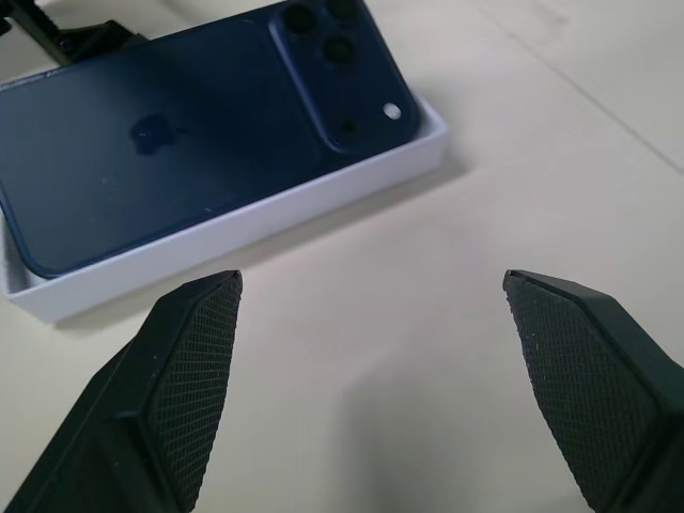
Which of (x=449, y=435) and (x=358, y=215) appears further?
(x=358, y=215)

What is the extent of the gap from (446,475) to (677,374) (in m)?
0.084

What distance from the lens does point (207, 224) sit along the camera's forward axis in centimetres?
15.7

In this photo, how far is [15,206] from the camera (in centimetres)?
15.0

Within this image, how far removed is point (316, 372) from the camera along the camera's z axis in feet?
0.470

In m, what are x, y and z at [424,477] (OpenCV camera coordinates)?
(0.027, 0.067, 0.127)

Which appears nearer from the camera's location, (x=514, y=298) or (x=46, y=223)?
(x=514, y=298)

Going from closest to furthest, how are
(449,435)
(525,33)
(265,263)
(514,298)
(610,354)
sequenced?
1. (610,354)
2. (514,298)
3. (449,435)
4. (265,263)
5. (525,33)

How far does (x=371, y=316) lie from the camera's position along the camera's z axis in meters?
0.155

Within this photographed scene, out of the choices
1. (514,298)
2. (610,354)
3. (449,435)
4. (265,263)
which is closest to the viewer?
(610,354)

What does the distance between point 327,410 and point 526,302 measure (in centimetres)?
7.6

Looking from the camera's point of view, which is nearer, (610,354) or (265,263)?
(610,354)

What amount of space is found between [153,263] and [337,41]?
119mm

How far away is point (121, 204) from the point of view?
15.4 cm

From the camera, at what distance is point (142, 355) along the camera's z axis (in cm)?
6.4

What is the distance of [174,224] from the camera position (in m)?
0.155

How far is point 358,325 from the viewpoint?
0.502 feet

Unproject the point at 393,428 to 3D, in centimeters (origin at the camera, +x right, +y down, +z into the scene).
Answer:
(1.8, 5.5, 13.5)

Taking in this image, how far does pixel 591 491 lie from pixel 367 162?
0.442ft

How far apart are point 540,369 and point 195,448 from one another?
0.067 meters

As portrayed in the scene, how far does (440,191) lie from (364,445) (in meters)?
0.114

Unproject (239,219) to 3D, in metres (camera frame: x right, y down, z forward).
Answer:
(-0.037, -0.014, 0.163)

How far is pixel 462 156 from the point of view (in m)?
0.204
